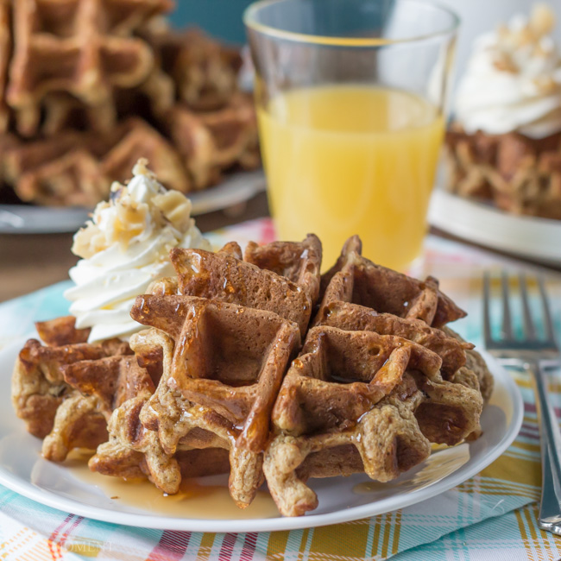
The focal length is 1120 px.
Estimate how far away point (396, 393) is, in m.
0.32
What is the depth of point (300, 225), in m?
0.56
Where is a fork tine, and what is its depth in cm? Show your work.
Location: (487, 308)
Opposite edges: (486, 271), (487, 346)
Size in the image = sqrt((487 - 486)^2 + (346 - 271)^2) = 75 px
True size: about 3.2 cm
Depth = focal length * true size / size in the image = 1120 * 3.2 / 75 = 47.8 cm
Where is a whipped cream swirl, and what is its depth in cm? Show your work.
Location: (127, 253)
Opposite edges: (89, 341), (163, 187)
Size in the image = sqrt((163 - 89)^2 + (341 - 187)^2) = 171 px
True size: about 5.7 cm
Depth = focal length * true size / size in the image = 1120 * 5.7 / 171 = 37.3 cm
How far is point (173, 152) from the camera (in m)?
0.61
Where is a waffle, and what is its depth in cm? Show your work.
Location: (255, 376)
Opposite edges: (13, 393), (482, 362)
Size in the image = sqrt((482 - 13)^2 + (393 - 362)^2) = 470 px
True size: about 13.8 cm
Depth = focal length * true size / size in the image = 1120 * 13.8 / 470 = 32.9 cm
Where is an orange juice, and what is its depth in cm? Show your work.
Location: (352, 168)
Opposite edges: (269, 103), (425, 225)
Size in the image = sqrt((425 - 269)^2 + (225 - 103)^2) = 198 px
True size: about 9.4 cm
Depth = focal length * true size / size in the image = 1120 * 9.4 / 198 = 53.2 cm
